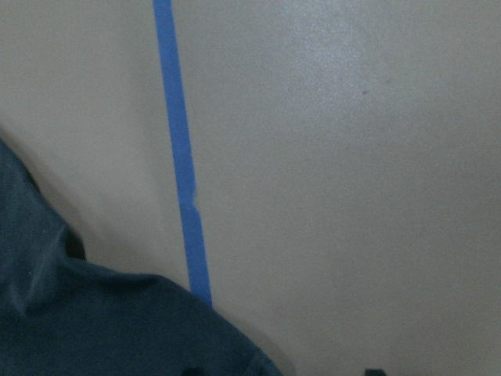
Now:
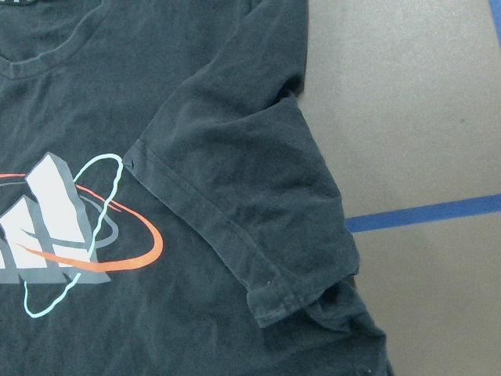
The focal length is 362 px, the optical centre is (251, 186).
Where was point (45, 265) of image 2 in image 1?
out of view
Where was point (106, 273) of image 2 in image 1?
out of view
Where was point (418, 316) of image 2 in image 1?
out of view
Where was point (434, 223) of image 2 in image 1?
out of view
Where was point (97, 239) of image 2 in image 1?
out of view
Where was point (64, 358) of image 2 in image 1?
out of view
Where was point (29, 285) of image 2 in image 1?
out of view
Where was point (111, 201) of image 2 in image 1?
out of view
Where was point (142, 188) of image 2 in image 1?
out of view
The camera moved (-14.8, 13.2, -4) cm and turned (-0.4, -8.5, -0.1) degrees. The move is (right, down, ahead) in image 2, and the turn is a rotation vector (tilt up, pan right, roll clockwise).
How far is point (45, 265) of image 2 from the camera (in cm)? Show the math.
Same point in image 1: out of view, so can't triangulate
Estimated depth ≈ 31.6 cm
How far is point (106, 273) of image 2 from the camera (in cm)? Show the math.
Same point in image 1: out of view, so can't triangulate
Estimated depth ≈ 29.1 cm
